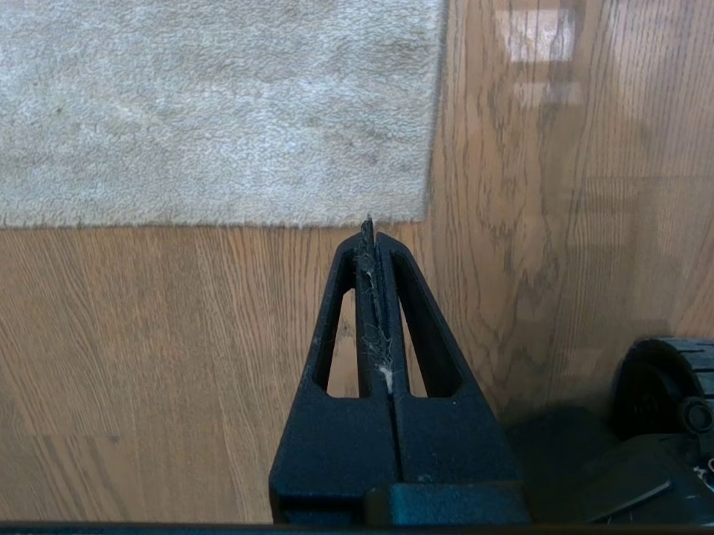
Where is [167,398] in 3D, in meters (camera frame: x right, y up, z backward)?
(-0.233, -0.162, -0.572)

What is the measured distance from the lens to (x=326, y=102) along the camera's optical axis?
0.42 metres

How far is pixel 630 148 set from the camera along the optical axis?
463 mm

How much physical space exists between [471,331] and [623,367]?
178 mm

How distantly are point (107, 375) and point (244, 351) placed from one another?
0.17m

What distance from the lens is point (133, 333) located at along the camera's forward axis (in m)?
0.53

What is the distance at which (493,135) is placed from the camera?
457mm

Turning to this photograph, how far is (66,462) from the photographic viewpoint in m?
0.61

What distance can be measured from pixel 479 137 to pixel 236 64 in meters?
0.23

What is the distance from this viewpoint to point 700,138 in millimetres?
461

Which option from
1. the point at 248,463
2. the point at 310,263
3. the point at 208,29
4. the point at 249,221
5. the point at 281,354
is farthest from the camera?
the point at 248,463

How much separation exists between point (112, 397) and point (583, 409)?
55.4cm

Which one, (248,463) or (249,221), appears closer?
(249,221)

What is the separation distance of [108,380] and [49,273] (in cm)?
14.8

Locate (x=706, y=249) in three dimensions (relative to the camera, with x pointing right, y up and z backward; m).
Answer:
(0.357, 0.018, -0.507)

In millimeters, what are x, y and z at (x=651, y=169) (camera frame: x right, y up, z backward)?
(279, 93, -471)

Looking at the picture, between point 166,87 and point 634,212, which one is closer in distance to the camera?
point 166,87

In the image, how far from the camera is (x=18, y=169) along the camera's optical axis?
0.45 m

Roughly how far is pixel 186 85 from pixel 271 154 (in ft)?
0.31

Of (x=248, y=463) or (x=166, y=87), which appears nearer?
(x=166, y=87)

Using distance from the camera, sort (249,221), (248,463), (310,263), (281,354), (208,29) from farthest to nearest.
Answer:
(248,463) > (281,354) > (310,263) > (249,221) > (208,29)

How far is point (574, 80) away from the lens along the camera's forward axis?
43.8cm

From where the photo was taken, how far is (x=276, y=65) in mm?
414
